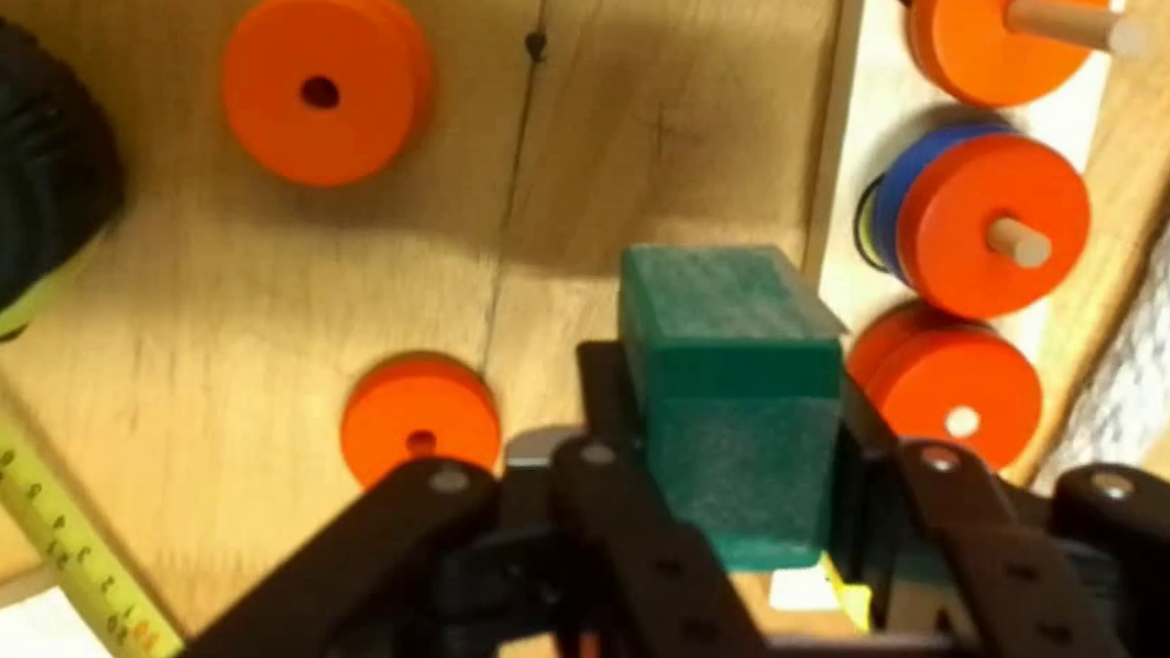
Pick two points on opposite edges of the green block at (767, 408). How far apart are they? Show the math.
True span ≈ 2.8 cm
Opposite edges: (639, 408), (842, 408)
Span in the image = 842 - 639 = 203 px
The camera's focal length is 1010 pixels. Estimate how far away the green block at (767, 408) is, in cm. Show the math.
Depth = focal length × true span / span in the image = 1010 × 2.8 / 203 = 13.9 cm
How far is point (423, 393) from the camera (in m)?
0.227
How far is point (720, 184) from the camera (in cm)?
22.5
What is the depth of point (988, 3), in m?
0.193
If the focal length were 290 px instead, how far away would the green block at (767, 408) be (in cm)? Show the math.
Depth = focal length × true span / span in the image = 290 × 2.8 / 203 = 4.0 cm
